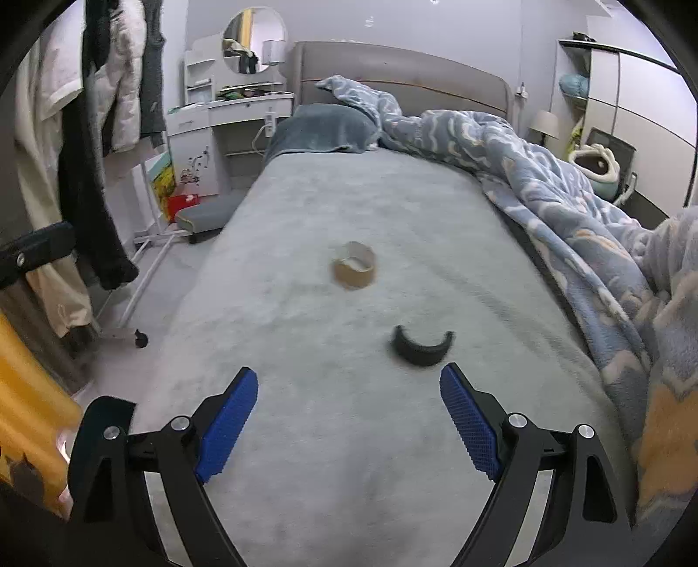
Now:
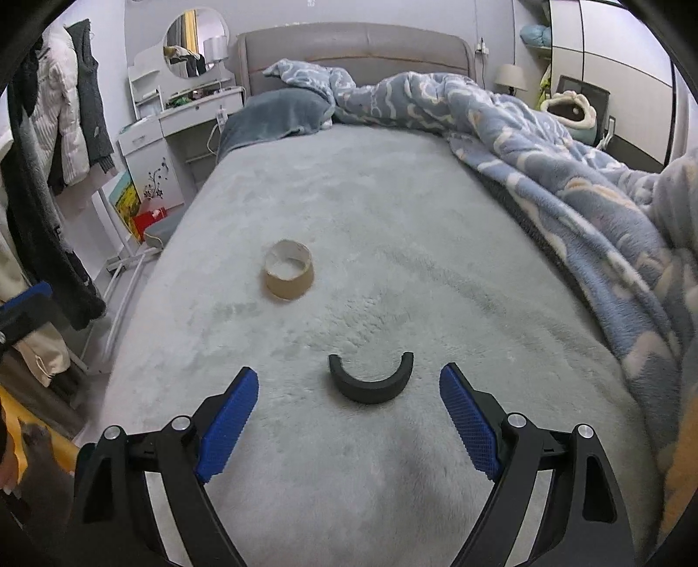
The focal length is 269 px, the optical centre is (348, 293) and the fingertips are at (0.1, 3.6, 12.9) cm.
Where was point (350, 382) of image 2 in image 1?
[412, 344]
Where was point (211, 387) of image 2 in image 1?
[292, 342]
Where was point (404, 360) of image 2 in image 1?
[446, 337]
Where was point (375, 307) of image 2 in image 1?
[422, 303]
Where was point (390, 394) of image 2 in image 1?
[434, 360]
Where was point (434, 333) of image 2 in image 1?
[465, 326]
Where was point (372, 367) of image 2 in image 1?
[423, 339]
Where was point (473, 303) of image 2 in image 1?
[493, 311]
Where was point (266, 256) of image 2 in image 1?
[337, 251]
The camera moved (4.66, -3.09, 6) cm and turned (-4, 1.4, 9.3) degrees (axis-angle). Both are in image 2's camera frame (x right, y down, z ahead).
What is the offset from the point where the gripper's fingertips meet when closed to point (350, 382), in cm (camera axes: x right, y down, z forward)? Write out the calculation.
Same point in image 1: (412, 344)
Lens distortion: small
Without the rotation = (412, 344) rotated by (4, -1.4, -9.3) degrees = (410, 314)
Disparity in y = 314 - 382 = -68 px
Pixels from centre = 314 - 293 = 21 px
Depth = (focal length * move down - pixels from centre * move ahead) / disparity = (269 * (-3.09) - 21 * 6) / (-68) = (-831.21 - 126) / (-68) = -957.21 / (-68) = 14.1 cm
Right of the camera ~ 0.1 cm
Down from the camera ~ 4.9 cm
From the fingertips = (right, down, depth) - fingertips = (0.1, 4.9, 14.1) - (0.1, 3.6, 12.9) = (0.0, 1.3, 1.2) cm
Is that point where the fingertips would close? maybe
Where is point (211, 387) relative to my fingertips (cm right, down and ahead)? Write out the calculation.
Same point in image 1: (292, 342)
Lens distortion: too large to triangulate
Depth by eye ~ 15.6 cm
Right of the camera ~ -9.2 cm
Down from the camera ~ 6.3 cm
From the fingertips = (right, down, depth) - fingertips = (-9.2, 6.3, 15.6) - (0.1, 3.6, 12.9) = (-9.3, 2.7, 2.7) cm
Is that point where the fingertips would close? no
